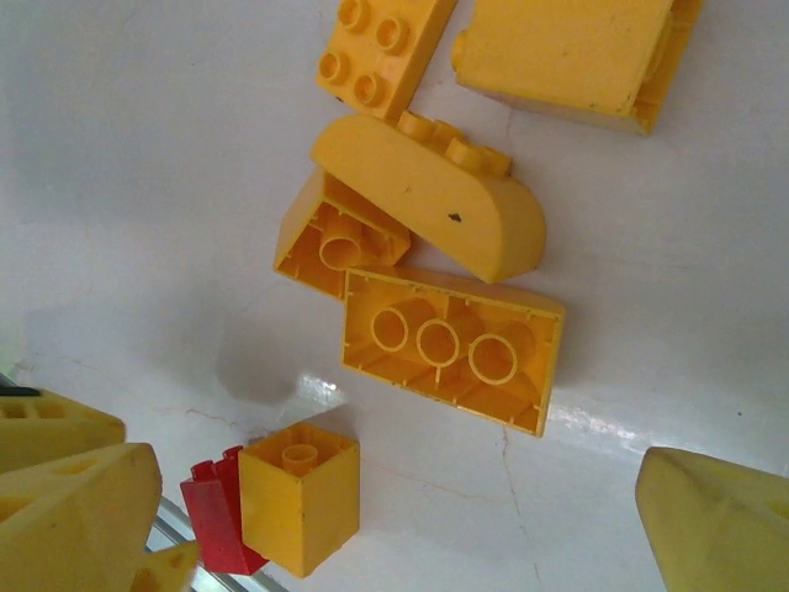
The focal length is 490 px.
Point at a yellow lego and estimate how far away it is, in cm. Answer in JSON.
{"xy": [470, 344], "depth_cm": 13.0}
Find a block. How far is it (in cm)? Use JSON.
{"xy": [300, 474], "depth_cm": 16.7}
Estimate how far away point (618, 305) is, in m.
0.124
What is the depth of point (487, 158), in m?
0.119
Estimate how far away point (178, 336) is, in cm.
24.3
